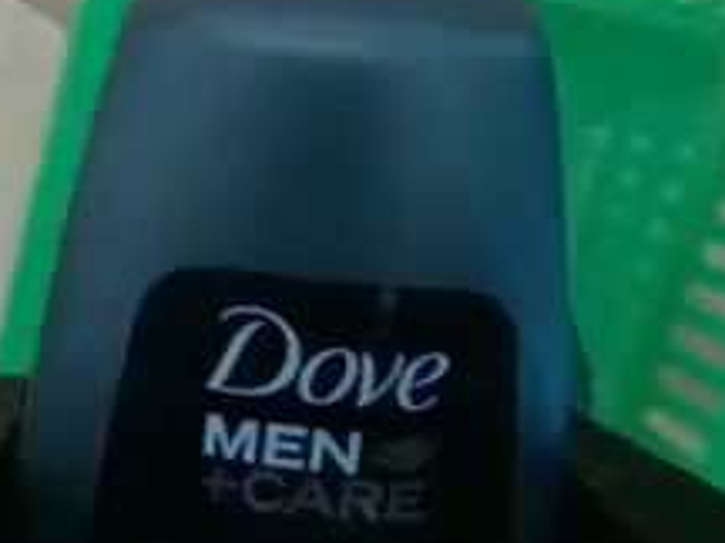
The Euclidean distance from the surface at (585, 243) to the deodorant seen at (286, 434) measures 12.1cm.
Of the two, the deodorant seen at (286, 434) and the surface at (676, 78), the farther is the surface at (676, 78).
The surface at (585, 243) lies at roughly 18.9cm from the camera.
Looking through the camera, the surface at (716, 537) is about 7.8cm away.
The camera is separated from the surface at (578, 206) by 18.8cm.
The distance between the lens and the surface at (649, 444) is 19.1cm.
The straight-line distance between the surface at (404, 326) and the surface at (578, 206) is 11.6cm.
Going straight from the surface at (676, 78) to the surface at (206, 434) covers 13.1cm.
